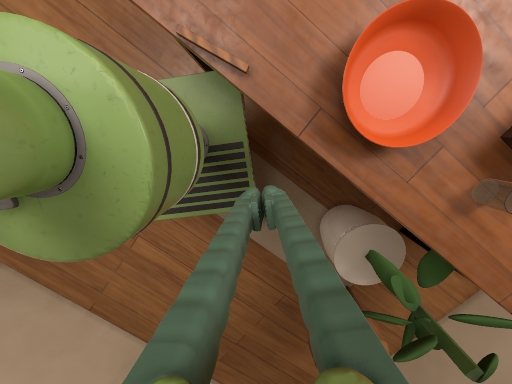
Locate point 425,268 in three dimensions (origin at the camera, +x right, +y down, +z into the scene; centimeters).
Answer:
(63.3, 28.6, 73.8)

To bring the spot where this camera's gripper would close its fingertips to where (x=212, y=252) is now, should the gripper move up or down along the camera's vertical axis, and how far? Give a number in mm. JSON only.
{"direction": "down", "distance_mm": 22}

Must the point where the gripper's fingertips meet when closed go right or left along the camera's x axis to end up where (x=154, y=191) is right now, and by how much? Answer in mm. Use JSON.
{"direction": "left", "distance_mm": 158}

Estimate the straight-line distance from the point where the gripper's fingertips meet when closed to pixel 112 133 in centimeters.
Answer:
22.1

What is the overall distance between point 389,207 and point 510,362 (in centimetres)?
176.6

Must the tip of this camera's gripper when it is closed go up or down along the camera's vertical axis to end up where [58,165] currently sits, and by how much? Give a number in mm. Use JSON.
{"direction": "up", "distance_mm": 48}

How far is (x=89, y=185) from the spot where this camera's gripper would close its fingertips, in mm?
253

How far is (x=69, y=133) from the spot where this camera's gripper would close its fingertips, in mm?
266

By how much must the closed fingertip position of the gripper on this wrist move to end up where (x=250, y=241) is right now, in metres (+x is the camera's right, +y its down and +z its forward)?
(-0.051, 0.367, 1.292)

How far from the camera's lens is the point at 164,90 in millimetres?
400

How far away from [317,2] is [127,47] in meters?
1.267

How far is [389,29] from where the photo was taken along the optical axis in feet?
1.399

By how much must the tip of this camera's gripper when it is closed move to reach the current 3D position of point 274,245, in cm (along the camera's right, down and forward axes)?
(13.4, 39.7, 128.6)

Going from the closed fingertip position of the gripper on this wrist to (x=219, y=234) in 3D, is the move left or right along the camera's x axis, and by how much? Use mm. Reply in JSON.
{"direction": "left", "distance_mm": 35}

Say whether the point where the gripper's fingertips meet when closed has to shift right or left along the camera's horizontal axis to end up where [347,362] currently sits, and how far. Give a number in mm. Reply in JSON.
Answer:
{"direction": "right", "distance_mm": 17}

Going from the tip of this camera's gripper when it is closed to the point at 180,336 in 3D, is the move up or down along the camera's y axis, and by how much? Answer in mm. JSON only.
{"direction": "down", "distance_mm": 36}

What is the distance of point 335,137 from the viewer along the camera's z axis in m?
0.515

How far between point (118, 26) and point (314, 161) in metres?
1.443

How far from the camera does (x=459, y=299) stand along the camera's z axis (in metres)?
1.611

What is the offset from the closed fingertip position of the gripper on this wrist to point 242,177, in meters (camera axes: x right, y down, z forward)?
(-0.067, -0.078, 0.625)
